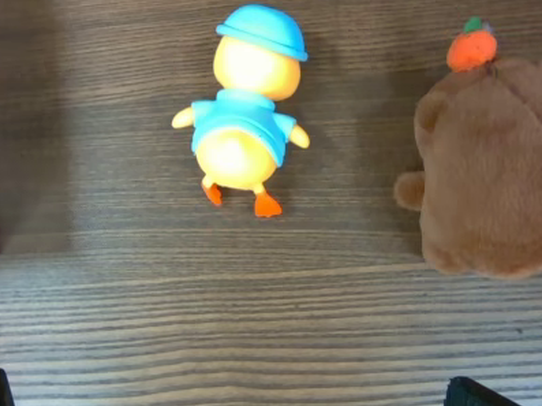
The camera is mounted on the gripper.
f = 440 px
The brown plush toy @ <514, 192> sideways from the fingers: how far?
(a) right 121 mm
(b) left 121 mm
a

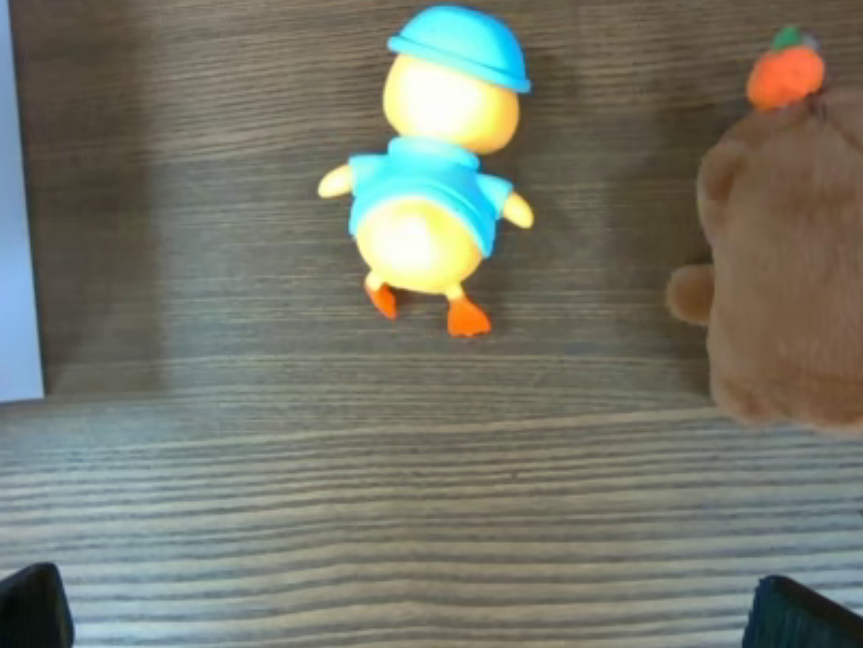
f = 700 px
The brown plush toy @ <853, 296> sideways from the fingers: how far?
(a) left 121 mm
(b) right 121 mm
b

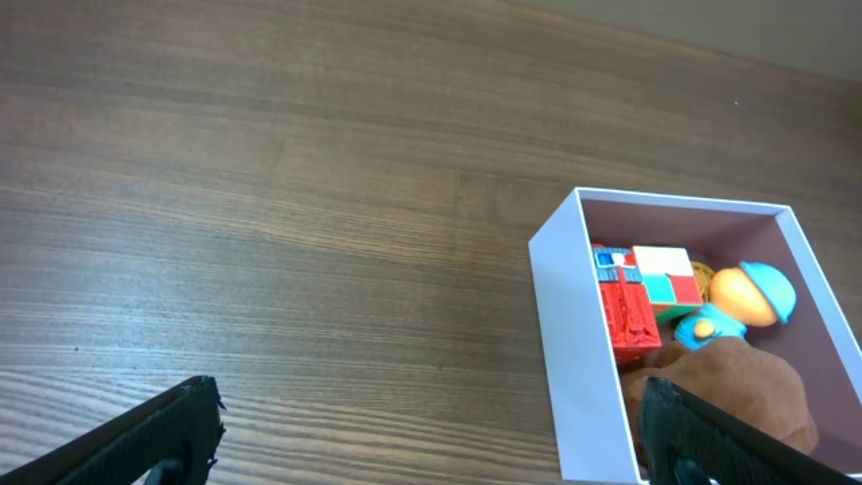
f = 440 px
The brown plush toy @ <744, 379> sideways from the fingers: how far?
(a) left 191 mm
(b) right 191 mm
b

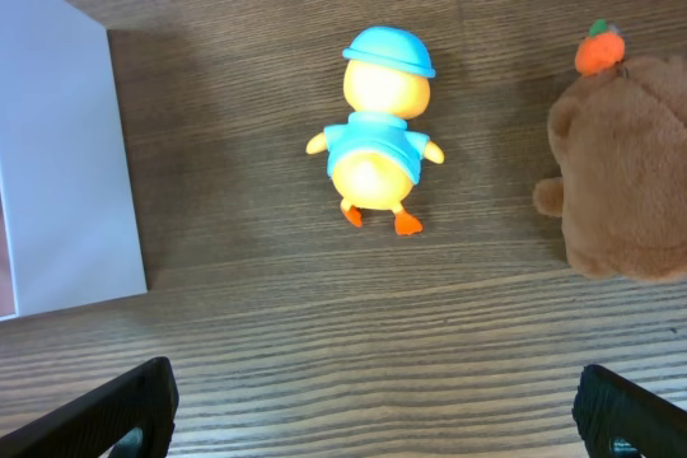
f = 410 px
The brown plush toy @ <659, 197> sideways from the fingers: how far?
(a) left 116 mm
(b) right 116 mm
b

